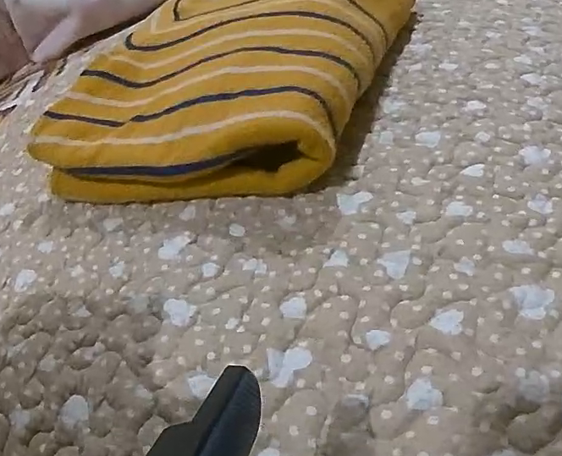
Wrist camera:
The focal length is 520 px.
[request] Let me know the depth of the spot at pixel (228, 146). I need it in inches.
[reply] The depth is 9.9 inches.
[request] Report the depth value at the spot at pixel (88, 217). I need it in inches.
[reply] Around 12.0 inches.
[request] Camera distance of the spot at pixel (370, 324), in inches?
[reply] Estimated at 7.5 inches.
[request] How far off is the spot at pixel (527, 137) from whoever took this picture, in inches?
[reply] The spot at pixel (527, 137) sits about 10.0 inches away.
